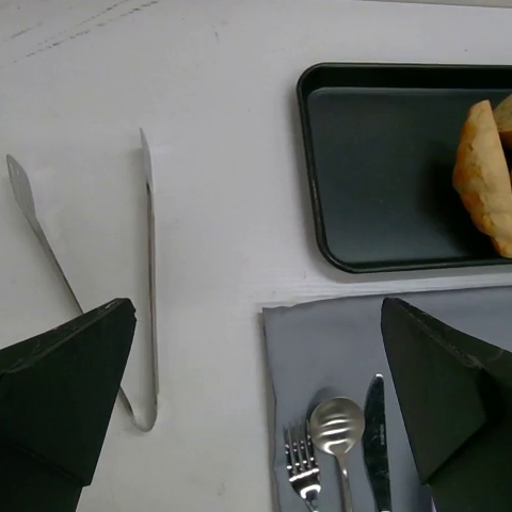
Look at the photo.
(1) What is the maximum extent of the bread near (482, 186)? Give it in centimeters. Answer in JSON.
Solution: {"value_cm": 13.5}
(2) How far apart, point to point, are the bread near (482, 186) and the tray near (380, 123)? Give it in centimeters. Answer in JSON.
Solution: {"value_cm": 13.8}
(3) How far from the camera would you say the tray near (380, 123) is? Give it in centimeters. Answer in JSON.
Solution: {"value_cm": 46.7}
